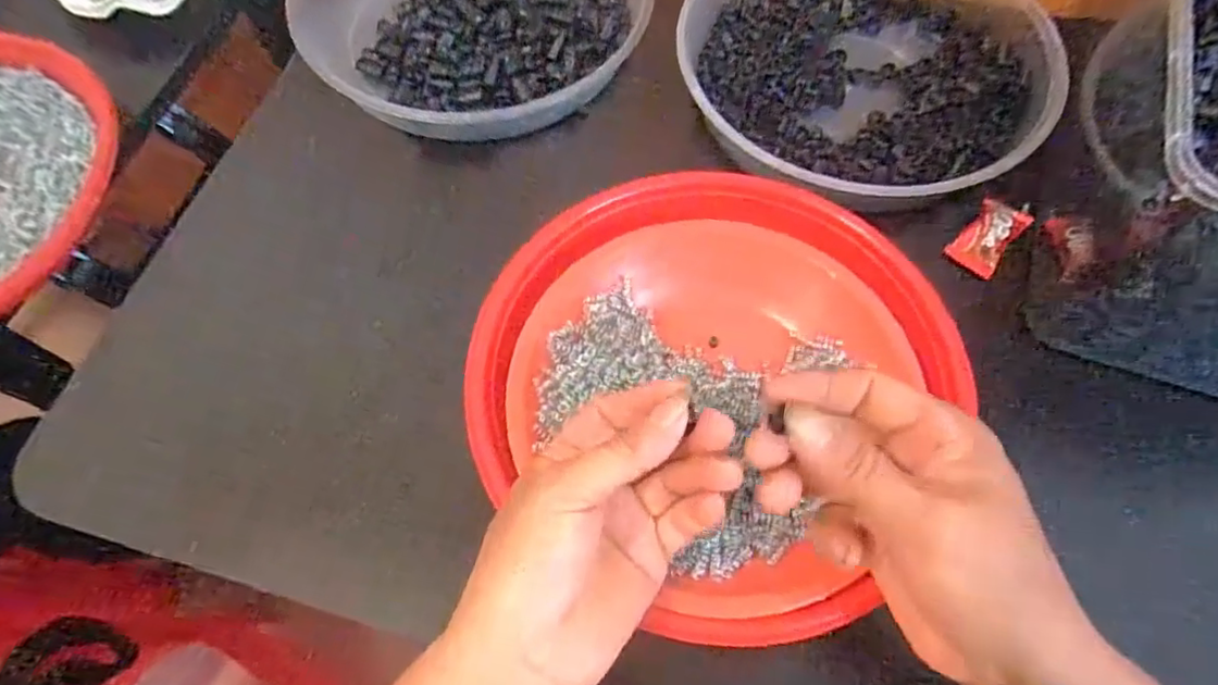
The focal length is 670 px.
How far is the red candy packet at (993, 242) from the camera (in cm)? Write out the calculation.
Edge pixels: (1025, 207), (974, 274)
Actual size ≈ 4.8 cm
Size in pixels = √((1025 - 974)² + (274 - 207)²) = 84 px
Distance from the camera = focal length × actual size / size in pixels = 670 × 4.8 / 84 = 38.3 cm
